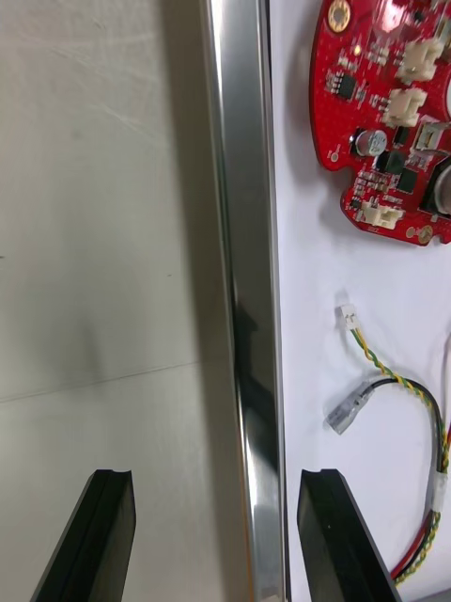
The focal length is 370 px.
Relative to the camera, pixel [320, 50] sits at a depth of 9.4 cm.
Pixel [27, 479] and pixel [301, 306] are 11.1 cm apart.
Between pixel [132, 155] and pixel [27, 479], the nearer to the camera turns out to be pixel [132, 155].
